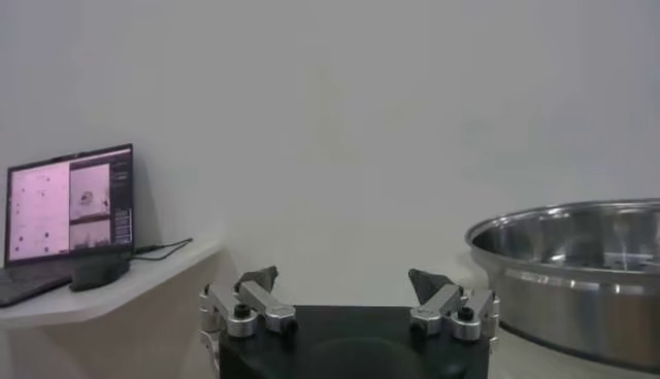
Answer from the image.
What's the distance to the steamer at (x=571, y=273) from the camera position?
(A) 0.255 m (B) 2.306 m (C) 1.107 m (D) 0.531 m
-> A
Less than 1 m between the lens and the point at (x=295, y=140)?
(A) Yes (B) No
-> A
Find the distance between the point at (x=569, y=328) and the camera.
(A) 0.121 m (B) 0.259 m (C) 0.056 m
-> B
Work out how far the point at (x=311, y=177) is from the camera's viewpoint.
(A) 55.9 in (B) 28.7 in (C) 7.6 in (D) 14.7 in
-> B
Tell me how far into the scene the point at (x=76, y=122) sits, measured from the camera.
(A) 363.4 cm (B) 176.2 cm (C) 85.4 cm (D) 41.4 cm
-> C
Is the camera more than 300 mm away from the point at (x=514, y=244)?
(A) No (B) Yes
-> B
